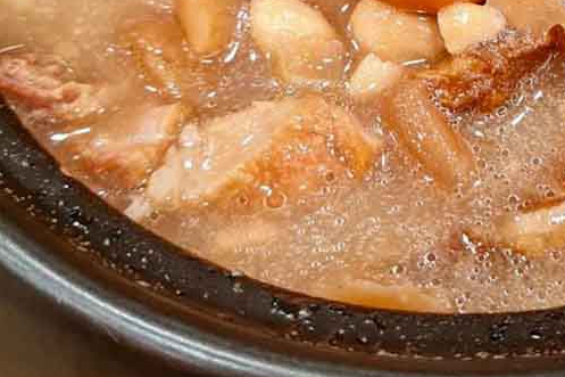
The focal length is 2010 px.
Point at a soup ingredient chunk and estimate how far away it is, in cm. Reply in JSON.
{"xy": [262, 155], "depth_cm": 21.5}
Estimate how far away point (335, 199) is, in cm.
21.7
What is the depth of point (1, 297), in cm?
19.8
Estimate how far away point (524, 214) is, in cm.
21.5
